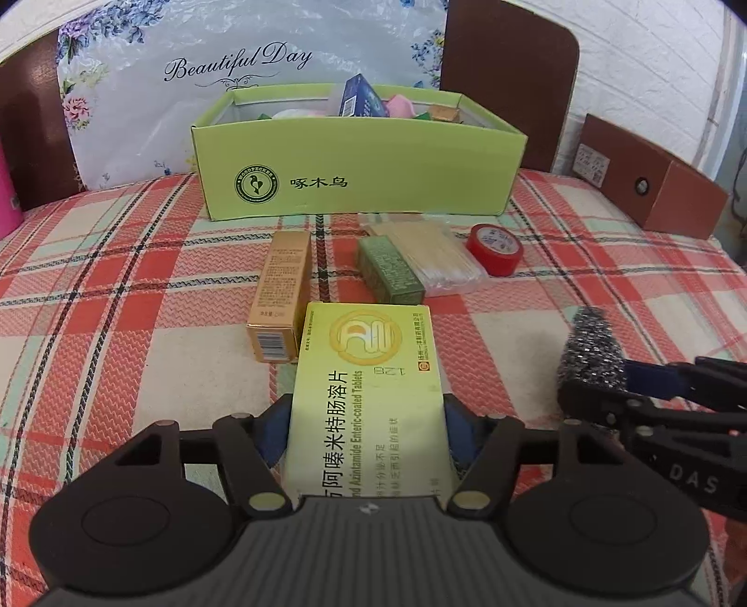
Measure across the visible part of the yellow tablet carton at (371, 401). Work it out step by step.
Actual size ≈ 6.2 cm
Edge pixels: (293, 401), (443, 401)
Size in the image = 443 - 293 = 150 px
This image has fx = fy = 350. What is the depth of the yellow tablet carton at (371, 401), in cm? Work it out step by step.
Depth = focal length × actual size / size in the image = 350 × 6.2 / 150 = 14.5 cm
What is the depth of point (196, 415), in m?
0.16
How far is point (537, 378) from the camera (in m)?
0.19
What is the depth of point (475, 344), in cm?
20.4
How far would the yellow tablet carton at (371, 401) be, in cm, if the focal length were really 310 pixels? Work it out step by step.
Depth = focal length × actual size / size in the image = 310 × 6.2 / 150 = 12.8 cm
